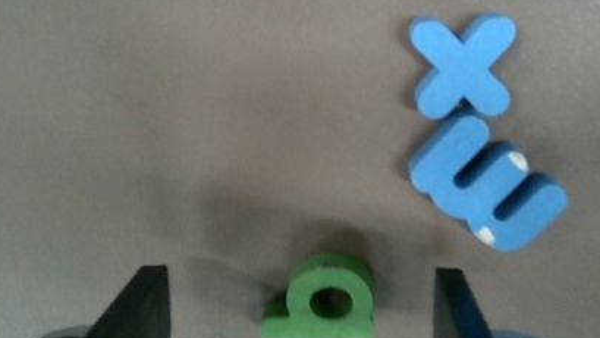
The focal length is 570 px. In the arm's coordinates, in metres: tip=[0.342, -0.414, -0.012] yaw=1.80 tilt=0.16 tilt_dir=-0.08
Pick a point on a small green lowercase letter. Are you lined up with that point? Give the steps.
Small green lowercase letter: pixel (323, 301)
Where the gripper would land: (300, 309)
Gap right in the image ≈ 0.007 m
Gap up in the image ≈ 0.004 m
Image right, in the arm's axes = (cos(yaw), sin(yaw)) = (cos(1.80), sin(1.80)) = (-0.227, 0.974)
Image up, in the arm's axes = (-sin(yaw), cos(yaw)) = (-0.974, -0.227)
Move = gap right · image right + gap up · image up = 0.007 · (-0.227, 0.974) + 0.004 · (-0.974, -0.227) = (-0.005, 0.006) m
Goal = tip + move = (0.342, -0.414) + (-0.005, 0.006) = (0.337, -0.408) m
Length of the move = √((-0.005)² + 0.006²) = 0.008 m
Lined up (within 0.02 m)? 0.008 < 0.02, so yes
